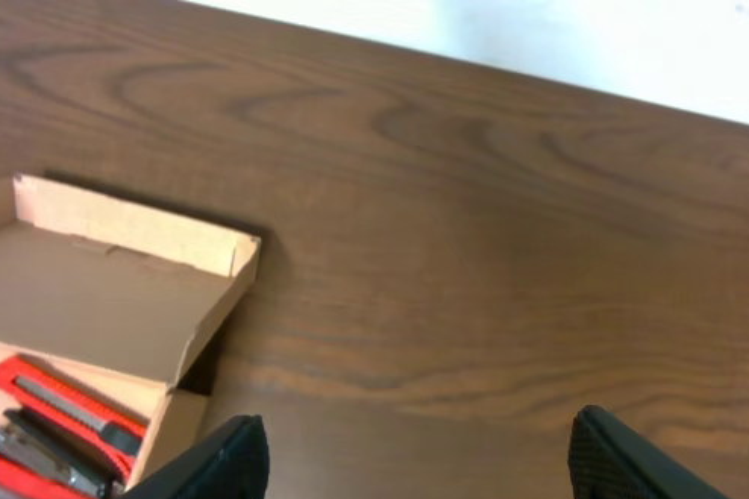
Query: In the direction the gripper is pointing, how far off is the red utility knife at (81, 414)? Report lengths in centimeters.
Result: 20.9 cm
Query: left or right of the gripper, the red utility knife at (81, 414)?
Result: left
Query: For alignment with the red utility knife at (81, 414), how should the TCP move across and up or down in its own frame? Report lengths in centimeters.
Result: left 24.7 cm / down 17.4 cm
